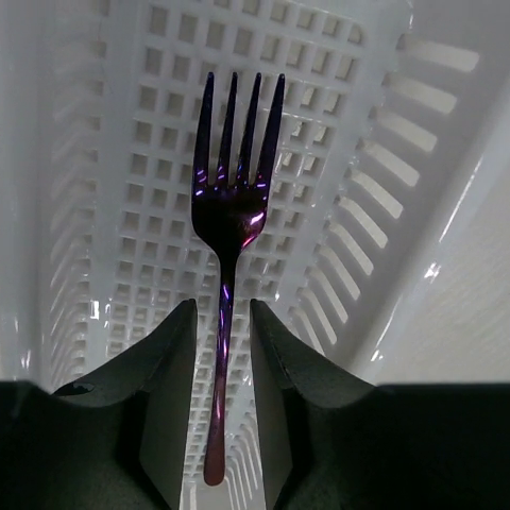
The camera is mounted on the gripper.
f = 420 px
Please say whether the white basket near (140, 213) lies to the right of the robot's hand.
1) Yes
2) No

2)

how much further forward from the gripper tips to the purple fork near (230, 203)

0.5 in

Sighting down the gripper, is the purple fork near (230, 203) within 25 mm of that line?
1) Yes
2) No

2)

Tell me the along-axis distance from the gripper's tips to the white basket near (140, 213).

0.6 in

